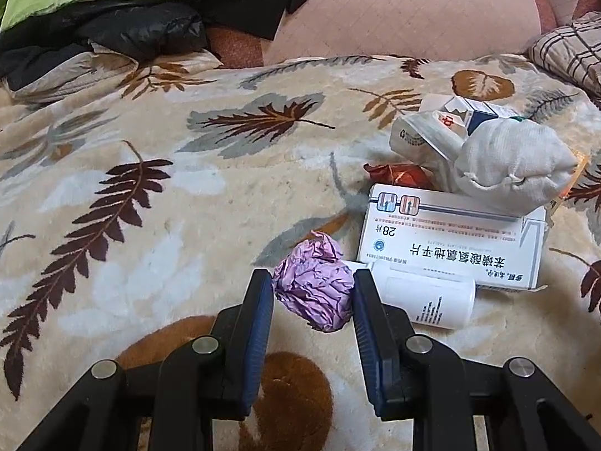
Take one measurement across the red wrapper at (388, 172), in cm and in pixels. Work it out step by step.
Physical size ≈ 5.0 cm
Edges: (364, 169), (433, 178)
Size in pixels = √((433 - 364)² + (178 - 169)²) = 70 px
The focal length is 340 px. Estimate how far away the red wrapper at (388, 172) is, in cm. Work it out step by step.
Depth = focal length · physical size / size in pixels = 340 · 5.0 / 70 = 24.3 cm
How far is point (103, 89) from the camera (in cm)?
39.8
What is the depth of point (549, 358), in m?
0.143
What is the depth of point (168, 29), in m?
0.413
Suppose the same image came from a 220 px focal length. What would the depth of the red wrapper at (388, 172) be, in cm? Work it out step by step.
Depth = focal length · physical size / size in pixels = 220 · 5.0 / 70 = 15.7 cm
